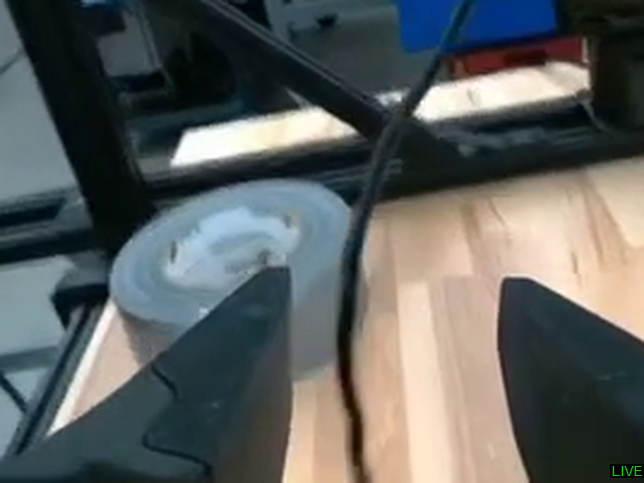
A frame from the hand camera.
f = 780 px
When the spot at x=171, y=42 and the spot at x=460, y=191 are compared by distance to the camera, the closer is the spot at x=460, y=191.
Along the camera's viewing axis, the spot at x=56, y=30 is 18.3 inches out.
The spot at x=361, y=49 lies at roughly 110.7 inches from the camera.
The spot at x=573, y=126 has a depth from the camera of 20.8 inches.
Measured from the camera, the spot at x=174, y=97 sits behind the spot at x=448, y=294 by 81.7 inches.
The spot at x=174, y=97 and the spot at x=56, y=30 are 82.3 inches apart.
